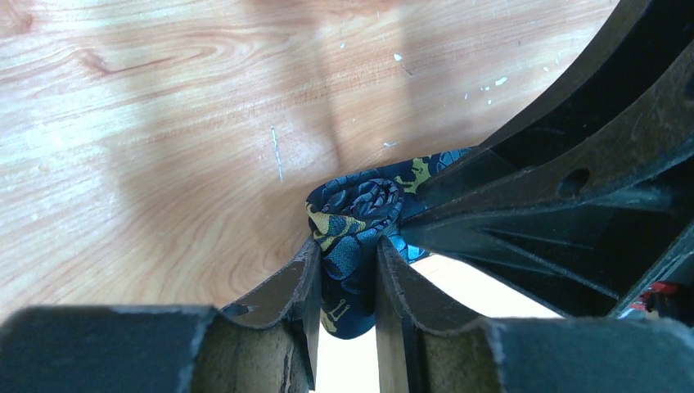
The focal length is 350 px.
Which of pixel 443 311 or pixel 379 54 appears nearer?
pixel 443 311

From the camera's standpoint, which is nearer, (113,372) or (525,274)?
(113,372)

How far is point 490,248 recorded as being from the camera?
0.435 ft

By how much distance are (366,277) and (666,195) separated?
88 mm

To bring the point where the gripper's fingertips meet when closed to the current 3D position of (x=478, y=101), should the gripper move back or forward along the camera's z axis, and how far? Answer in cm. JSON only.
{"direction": "forward", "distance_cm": 4.3}

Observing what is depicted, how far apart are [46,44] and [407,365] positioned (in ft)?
0.445

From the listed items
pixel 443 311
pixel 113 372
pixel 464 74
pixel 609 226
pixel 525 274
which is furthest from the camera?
pixel 464 74

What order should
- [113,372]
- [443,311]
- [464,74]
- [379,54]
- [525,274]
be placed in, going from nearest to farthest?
1. [113,372]
2. [443,311]
3. [525,274]
4. [379,54]
5. [464,74]

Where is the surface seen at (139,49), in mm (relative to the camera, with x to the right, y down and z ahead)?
(-71, -50, 117)

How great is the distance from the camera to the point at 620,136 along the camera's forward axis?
81 millimetres

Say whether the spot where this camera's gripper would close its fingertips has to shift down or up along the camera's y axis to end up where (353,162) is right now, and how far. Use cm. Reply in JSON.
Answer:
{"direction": "up", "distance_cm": 3.5}

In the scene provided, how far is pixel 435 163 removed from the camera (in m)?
0.177

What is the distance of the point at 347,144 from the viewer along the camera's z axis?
162mm

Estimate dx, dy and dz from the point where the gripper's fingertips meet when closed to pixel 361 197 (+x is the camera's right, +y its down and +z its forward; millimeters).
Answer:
(5, -18, -6)

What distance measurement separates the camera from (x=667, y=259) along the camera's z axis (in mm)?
85

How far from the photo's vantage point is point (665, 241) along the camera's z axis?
84 mm

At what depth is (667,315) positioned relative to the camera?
0.357 feet

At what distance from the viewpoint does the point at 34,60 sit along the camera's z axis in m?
0.106

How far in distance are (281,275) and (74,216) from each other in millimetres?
80

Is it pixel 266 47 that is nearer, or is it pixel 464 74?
pixel 266 47

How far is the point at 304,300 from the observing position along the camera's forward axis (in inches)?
3.25

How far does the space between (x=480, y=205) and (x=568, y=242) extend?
31mm

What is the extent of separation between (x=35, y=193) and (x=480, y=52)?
199 mm

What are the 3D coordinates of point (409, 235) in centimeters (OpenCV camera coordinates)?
(2.3, 1.5, 14.8)

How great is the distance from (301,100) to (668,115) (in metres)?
0.117

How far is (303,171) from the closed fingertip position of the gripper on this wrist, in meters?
0.036

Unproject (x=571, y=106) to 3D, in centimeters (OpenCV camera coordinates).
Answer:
(6.9, -3.0, 11.0)
